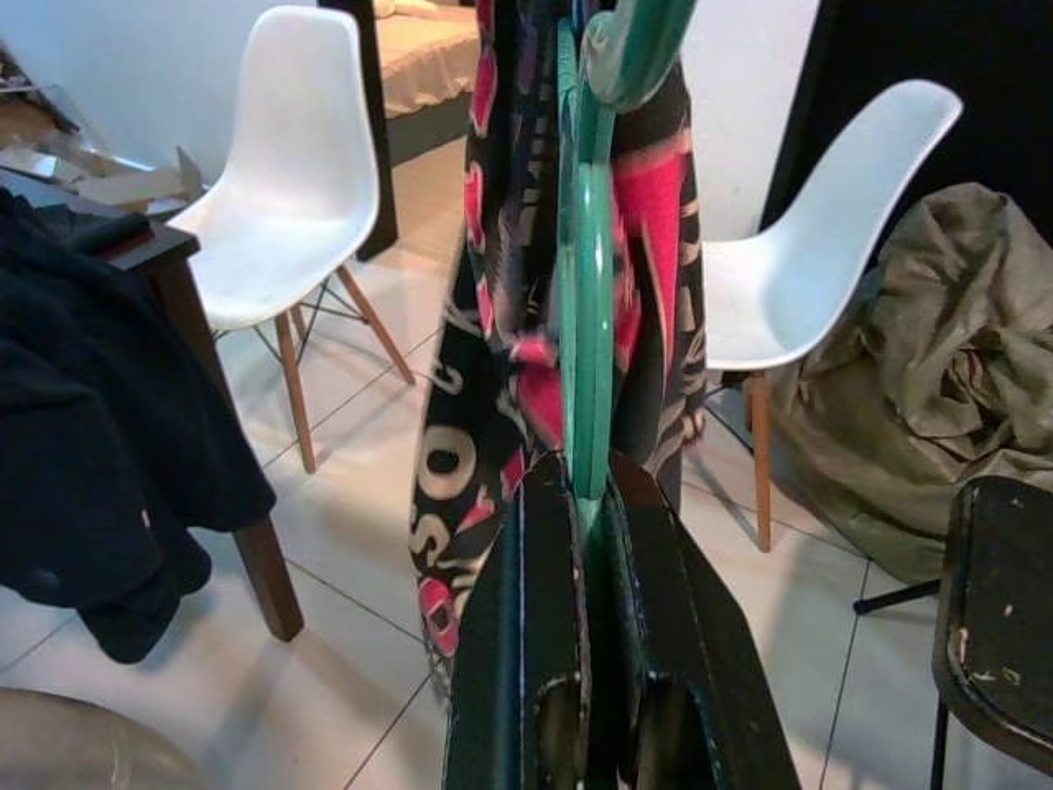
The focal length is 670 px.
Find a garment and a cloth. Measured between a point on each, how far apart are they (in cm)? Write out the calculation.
Garment: at (125, 451), depth ~ 57.3 cm
Cloth: at (923, 395), depth ~ 96.3 cm
Gap across the image ~ 93.3 cm
Depth gap = 96.3 - 57.3 = 39.0 cm
Total distance = sqrt(gap across the image**2 + depth gap**2) = sqrt(93.3**2 + 39.0**2) = 101.1 cm
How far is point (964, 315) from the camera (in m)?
0.948
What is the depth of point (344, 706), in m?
0.947
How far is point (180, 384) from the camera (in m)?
0.708
